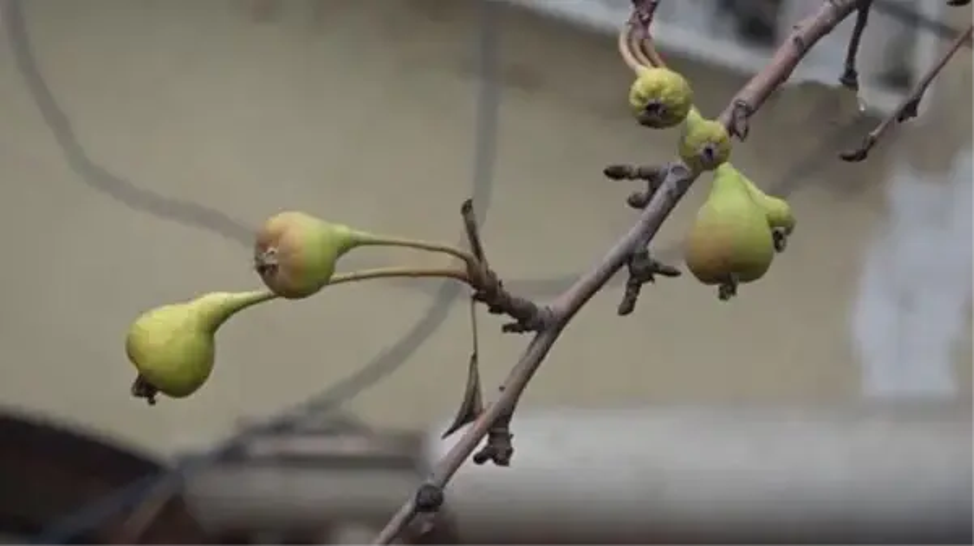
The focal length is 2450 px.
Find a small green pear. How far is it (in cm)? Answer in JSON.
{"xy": [182, 342], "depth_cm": 74.3}
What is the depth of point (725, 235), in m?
0.715
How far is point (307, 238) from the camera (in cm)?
71.4
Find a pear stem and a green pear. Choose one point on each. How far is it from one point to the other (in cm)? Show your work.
Pear stem: pixel (401, 274), depth: about 71.7 cm
Green pear: pixel (318, 251), depth: about 71.5 cm
Difference across the image: about 2.5 cm
Depth difference = 71.7 - 71.5 = 0.2 cm
Straight-line distance = sqrt(difference across the image^2 + depth difference^2) = sqrt(2.5^2 + 0.2^2) = 2.5 cm
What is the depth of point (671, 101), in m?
0.712
